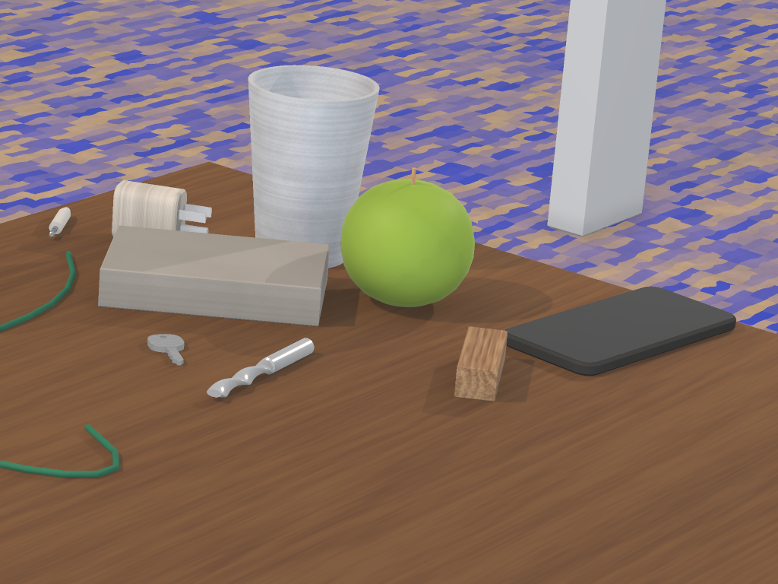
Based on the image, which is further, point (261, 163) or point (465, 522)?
point (261, 163)

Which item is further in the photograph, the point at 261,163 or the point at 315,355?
the point at 261,163

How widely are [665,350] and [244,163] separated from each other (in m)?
3.072

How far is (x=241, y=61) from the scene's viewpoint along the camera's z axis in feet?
17.776

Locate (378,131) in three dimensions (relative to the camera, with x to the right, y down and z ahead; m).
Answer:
(-0.018, -0.275, 5.055)

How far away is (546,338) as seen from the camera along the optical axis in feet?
5.796

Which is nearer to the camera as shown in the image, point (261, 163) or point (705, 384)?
point (705, 384)

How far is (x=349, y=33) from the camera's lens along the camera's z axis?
567.7 centimetres

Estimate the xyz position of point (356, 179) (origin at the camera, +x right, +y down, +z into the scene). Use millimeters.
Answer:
(-21, -71, 1869)

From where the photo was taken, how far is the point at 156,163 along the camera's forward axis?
15.674 ft

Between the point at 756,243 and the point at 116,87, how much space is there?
122.8 cm

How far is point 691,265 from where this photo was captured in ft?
14.792

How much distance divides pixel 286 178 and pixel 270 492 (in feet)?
1.181

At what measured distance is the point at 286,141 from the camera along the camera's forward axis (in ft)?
6.036

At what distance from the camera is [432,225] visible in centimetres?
178.3

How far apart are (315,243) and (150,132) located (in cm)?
312.3

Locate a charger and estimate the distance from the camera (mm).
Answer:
(156, 207), 1881 mm

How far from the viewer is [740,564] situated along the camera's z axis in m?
1.497
